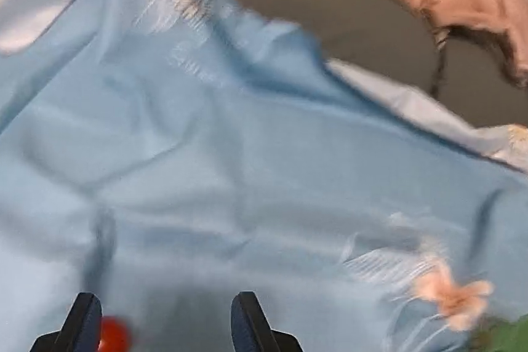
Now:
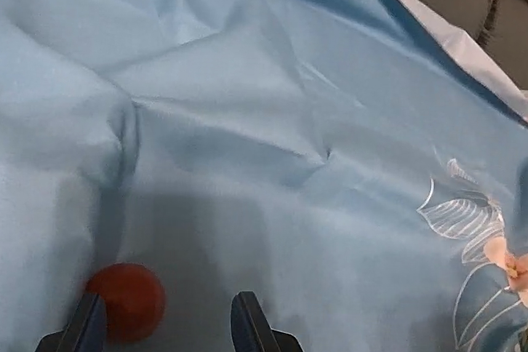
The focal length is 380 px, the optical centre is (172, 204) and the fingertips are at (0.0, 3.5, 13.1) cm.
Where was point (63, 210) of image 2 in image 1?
[61, 286]
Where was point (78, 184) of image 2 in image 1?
[71, 271]
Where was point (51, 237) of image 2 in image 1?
[55, 303]
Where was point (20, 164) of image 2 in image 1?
[33, 258]
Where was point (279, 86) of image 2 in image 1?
[214, 185]
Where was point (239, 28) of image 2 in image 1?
[192, 136]
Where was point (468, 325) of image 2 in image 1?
out of view
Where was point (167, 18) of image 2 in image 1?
[137, 135]
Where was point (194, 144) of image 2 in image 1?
[151, 237]
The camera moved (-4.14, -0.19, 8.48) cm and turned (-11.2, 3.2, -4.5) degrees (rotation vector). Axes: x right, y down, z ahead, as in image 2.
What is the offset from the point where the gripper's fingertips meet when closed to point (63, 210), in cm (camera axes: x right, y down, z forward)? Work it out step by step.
Match in image 1: (61, 286)
Lens distortion: too large to triangulate
Depth: about 13.2 cm
Right of the camera = (x - centre x) * depth / focal length = (63 - 172) * 13.2 / 380 = -3.8 cm
Down from the camera = (y - centre y) * depth / focal length = (210 - 204) * 13.2 / 380 = 0.2 cm
Offset = (right, down, depth) - fingertips = (-3.8, 0.2, 13.2) - (0.0, 3.5, 13.1) = (-3.8, -3.3, 0.1) cm
Would the fingertips close on that exact spot? no
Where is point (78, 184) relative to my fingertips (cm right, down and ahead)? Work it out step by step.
Match in image 1: (71, 271)
Lens distortion: too large to triangulate
Depth: about 13.8 cm
Right of the camera = (x - centre x) * depth / focal length = (78 - 172) * 13.8 / 380 = -3.4 cm
Down from the camera = (y - centre y) * depth / focal length = (184 - 204) * 13.8 / 380 = -0.7 cm
Offset = (right, down, depth) - fingertips = (-3.4, -0.7, 13.8) - (0.0, 3.5, 13.1) = (-3.4, -4.2, 0.7) cm
Would the fingertips close on that exact spot? no
